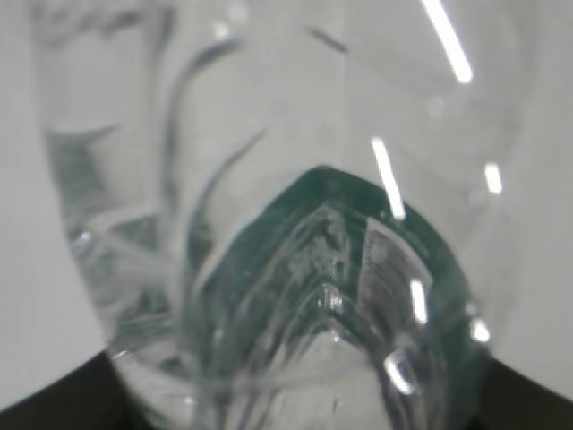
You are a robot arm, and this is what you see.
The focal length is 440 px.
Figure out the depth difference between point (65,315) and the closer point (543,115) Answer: Point (65,315) sits 7.3 centimetres further back.
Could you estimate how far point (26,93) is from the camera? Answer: 34.9 centimetres.
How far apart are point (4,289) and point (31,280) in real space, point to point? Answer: Just about 2.0 centimetres.
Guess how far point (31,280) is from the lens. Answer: 36.4 centimetres, roughly.
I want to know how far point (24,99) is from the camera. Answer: It's 34.8 centimetres away.
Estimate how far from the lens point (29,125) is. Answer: That's 35.4 centimetres.
